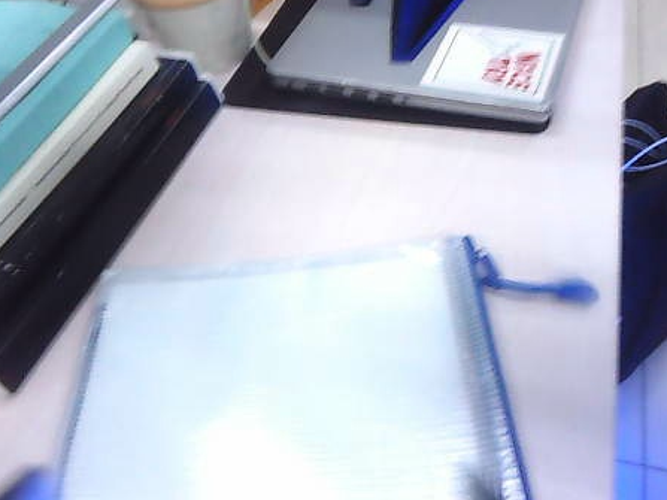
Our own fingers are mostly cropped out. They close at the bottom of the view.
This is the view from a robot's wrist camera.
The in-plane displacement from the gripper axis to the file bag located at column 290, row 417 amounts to 0.6 centimeters to the left and 18.5 centimeters down.
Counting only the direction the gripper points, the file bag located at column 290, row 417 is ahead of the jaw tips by 19.6 centimeters.
